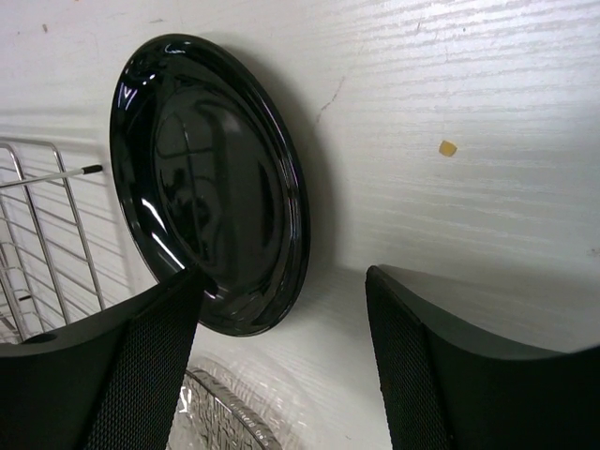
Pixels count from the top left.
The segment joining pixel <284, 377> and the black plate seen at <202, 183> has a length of 12 cm.
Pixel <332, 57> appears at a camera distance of 13 cm.
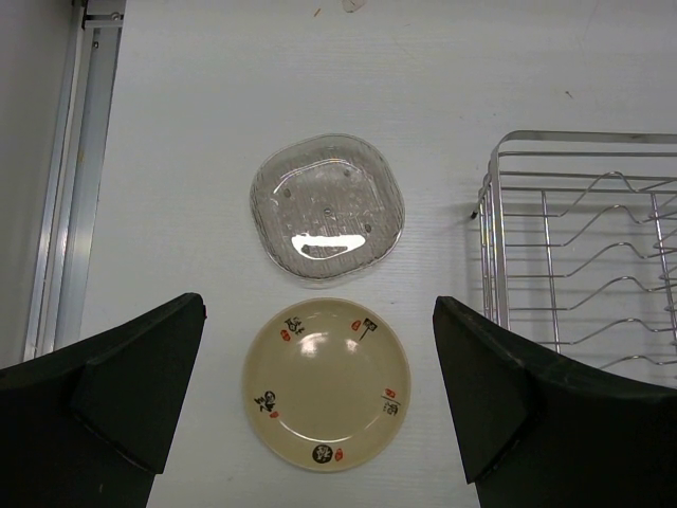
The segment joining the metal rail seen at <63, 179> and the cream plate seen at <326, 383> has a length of 37 cm.
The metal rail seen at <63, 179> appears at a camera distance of 47 cm.
